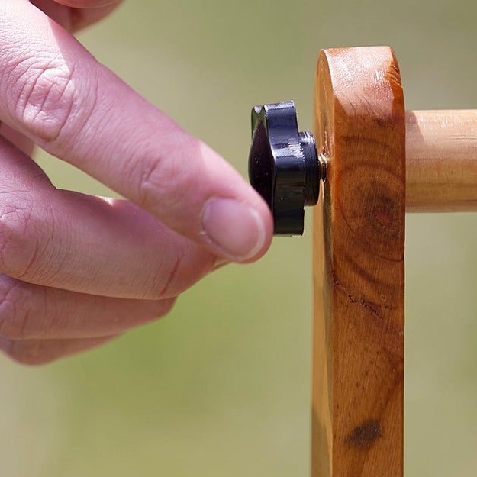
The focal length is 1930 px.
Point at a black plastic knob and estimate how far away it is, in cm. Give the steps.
Position in the image: (283, 165)
Edge pixels: (273, 104), (295, 233)
Span in pixels = √((295 - 273)² + (233 - 104)²) = 131 px
Actual span ≈ 3.0 cm
Depth = focal length × actual span / span in pixels = 1930 × 3.0 / 131 = 44.2 cm
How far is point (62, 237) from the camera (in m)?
0.454
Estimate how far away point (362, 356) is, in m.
0.433
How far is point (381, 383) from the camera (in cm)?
43.4
